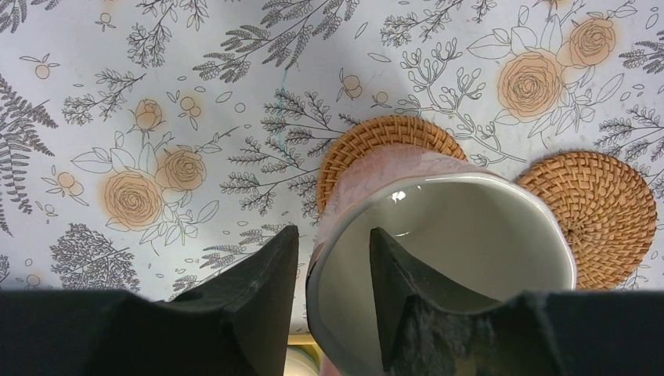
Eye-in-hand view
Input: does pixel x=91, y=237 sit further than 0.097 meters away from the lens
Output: Yes.
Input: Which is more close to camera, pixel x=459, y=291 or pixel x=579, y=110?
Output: Pixel x=459, y=291.
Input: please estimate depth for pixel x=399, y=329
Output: 0.081 meters.
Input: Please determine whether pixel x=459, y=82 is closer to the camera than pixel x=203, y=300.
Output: No.
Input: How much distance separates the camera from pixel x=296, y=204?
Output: 0.222 meters.
